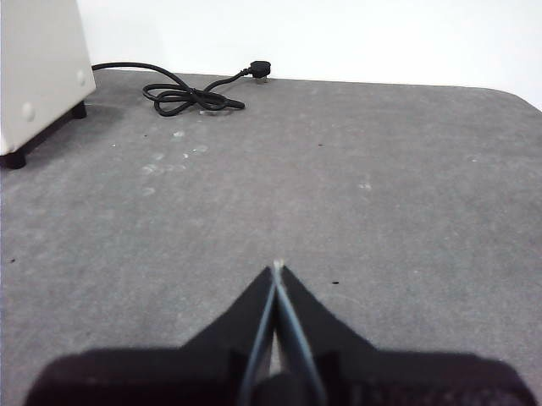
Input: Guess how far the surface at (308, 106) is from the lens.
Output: Approximately 60.2 cm.
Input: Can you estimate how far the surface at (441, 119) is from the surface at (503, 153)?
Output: Approximately 11.4 cm.
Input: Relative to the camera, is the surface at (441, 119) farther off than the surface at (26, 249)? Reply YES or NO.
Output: YES.
